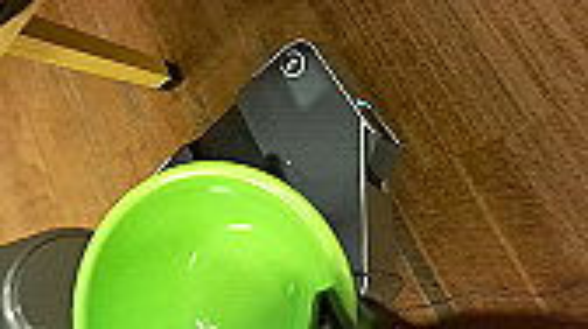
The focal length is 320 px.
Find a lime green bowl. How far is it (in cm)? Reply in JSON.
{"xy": [211, 253], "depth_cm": 18.8}
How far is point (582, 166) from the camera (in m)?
0.692
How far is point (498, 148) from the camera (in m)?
0.758
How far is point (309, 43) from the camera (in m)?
0.659
